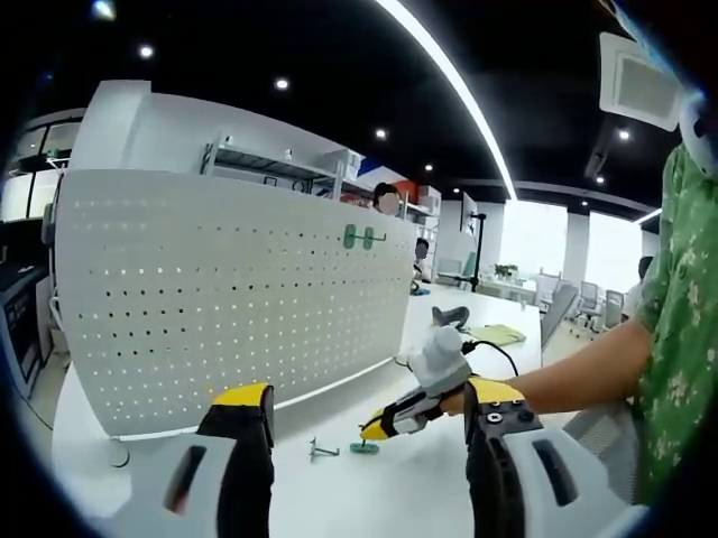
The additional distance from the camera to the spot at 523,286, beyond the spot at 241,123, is 3.3 ft.
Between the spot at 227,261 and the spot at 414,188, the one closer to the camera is the spot at 227,261.
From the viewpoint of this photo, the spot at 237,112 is 6.7 ft away.
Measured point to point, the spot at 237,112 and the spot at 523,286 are 15.3 ft apart.
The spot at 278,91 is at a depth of 6.9 ft.
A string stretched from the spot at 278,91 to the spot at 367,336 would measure 10.0 ft.
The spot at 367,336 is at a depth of 1.7 ft.
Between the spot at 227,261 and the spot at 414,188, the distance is 17.8 ft.
